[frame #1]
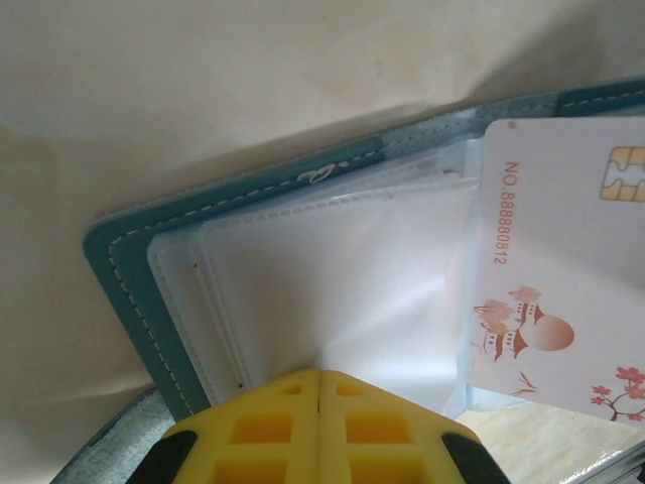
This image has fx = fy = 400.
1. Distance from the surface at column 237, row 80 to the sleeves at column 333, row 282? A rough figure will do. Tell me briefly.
44 mm
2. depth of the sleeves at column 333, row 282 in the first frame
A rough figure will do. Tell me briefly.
It's about 85 mm away.
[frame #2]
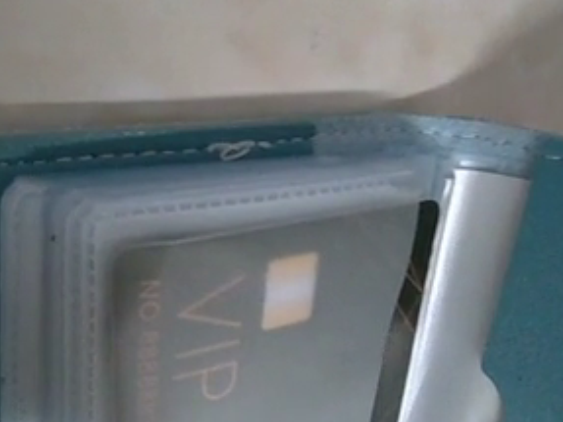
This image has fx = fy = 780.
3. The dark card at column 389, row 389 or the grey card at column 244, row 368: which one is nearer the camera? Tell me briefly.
The grey card, I think.
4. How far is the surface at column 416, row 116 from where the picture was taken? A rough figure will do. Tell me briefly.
That's 131 mm.
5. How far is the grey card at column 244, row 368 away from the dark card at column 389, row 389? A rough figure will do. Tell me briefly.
Around 36 mm, point to point.
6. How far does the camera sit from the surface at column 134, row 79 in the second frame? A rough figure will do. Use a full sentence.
The surface at column 134, row 79 in the second frame sits about 101 mm away.
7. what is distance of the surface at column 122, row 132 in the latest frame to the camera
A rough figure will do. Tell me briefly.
I'd say 100 mm.
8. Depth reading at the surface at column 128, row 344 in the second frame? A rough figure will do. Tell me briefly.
Roughly 98 mm from the viewpoint.
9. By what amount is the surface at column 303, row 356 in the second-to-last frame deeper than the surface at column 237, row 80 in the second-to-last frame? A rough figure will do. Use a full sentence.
The surface at column 303, row 356 in the second-to-last frame is 25 mm farther back.
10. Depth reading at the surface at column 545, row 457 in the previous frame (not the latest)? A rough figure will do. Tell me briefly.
Close to 200 mm.
